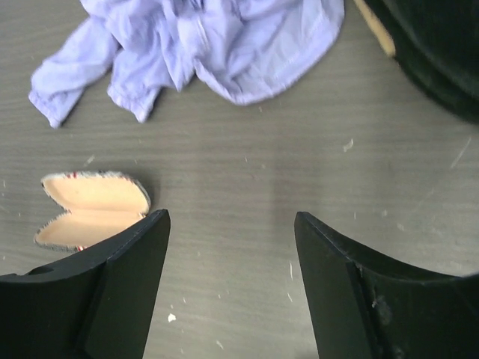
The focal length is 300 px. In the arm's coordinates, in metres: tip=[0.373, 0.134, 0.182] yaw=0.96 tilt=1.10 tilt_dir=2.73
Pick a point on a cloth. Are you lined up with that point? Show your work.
Cloth: at (248, 48)
Where the gripper would land if it went straight down: (291, 228)
Error right in the picture ≈ -0.033 m
Error up in the picture ≈ 0.194 m
Picture right, in the arm's axes = (cos(yaw), sin(yaw)) = (cos(0.96), sin(0.96)) = (0.574, 0.819)
Picture up, in the arm's axes = (-sin(yaw), cos(yaw)) = (-0.819, 0.574)
Move = error right × picture right + error up × picture up = -0.033 × (0.574, 0.819) + 0.194 × (-0.819, 0.574) = (-0.178, 0.084) m
Target = tip + move = (0.373, 0.134) + (-0.178, 0.084) = (0.195, 0.218) m
Distance to move = √((-0.178)² + 0.084²) = 0.197 m
Lined up (within 0.02 m)? 0.197 ≥ 0.02, so no
